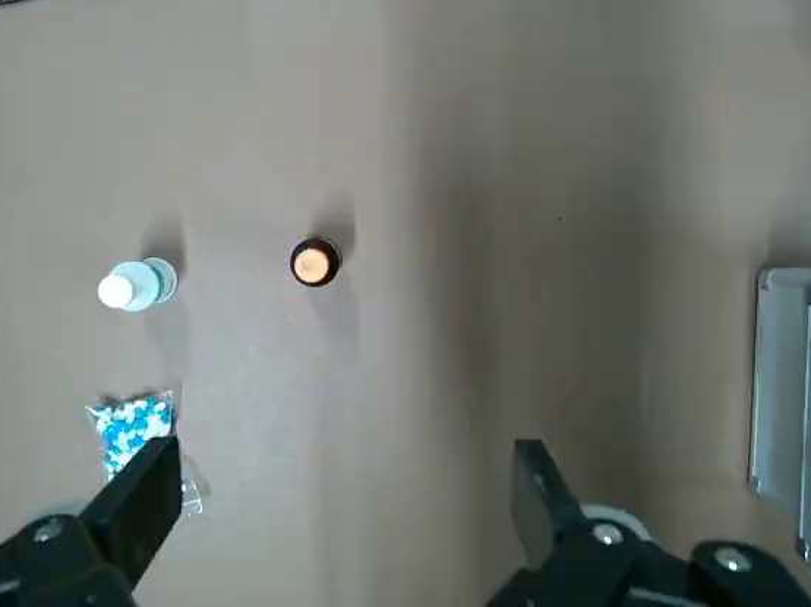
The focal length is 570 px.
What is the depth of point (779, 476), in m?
0.563
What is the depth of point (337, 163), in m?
0.585
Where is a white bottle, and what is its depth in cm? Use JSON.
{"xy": [145, 284], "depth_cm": 51.4}
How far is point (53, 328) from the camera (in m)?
0.585
